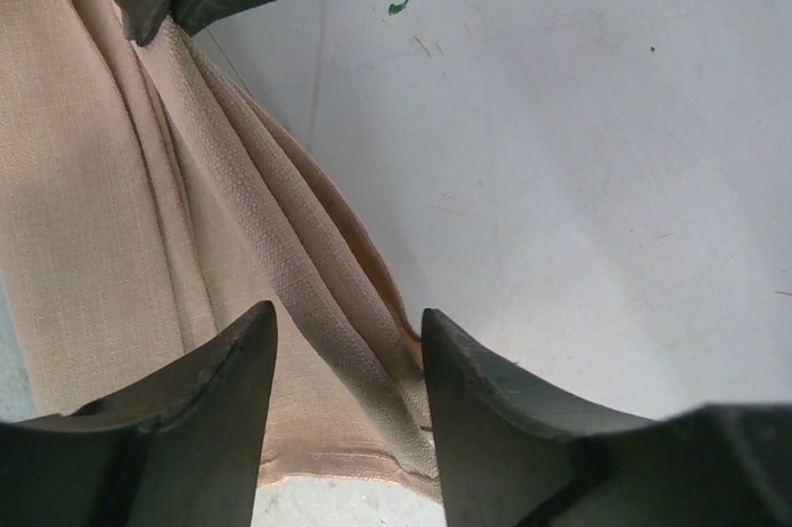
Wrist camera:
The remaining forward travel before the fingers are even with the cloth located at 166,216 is 0.06 metres.
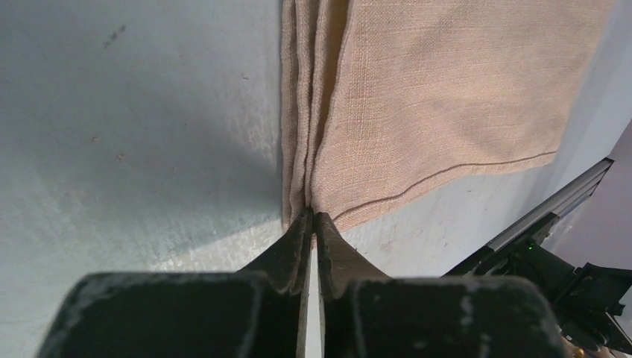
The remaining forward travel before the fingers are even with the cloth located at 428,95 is 0.05 metres.
